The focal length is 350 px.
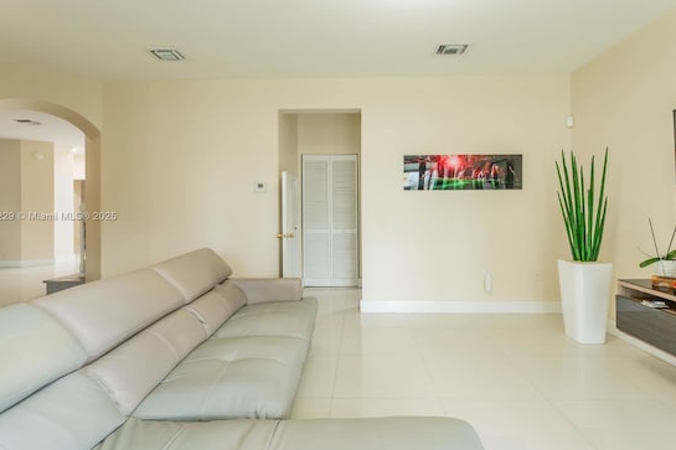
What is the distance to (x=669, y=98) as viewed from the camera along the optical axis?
260cm

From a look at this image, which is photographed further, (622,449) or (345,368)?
(345,368)

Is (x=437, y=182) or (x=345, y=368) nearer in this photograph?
(x=345, y=368)

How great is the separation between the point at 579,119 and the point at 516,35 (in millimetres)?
1448

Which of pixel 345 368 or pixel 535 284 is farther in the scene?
pixel 535 284

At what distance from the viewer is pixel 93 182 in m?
4.56

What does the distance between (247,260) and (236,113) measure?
5.93ft

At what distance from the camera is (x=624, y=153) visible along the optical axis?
3074 millimetres

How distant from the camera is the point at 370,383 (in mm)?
2449

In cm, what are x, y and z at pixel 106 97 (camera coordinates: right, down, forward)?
(-282, -157, 435)

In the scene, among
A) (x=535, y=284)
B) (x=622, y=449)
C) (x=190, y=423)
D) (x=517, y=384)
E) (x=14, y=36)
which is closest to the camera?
(x=190, y=423)

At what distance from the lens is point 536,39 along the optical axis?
3.05 metres

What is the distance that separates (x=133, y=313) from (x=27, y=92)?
3.62 meters

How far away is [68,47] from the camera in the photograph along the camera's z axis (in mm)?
3372

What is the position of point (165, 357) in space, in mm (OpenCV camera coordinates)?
(-860, 663, 1803)

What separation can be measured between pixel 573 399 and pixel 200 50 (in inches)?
165

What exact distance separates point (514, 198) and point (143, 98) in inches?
183

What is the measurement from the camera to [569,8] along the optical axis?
8.35 ft

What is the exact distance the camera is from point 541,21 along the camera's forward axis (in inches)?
108

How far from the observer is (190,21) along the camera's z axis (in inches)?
113

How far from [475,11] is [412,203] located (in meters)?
2.08

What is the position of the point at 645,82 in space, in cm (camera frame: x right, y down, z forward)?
(265, -123, 282)

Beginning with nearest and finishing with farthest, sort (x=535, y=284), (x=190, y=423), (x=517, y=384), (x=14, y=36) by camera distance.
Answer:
1. (x=190, y=423)
2. (x=517, y=384)
3. (x=14, y=36)
4. (x=535, y=284)
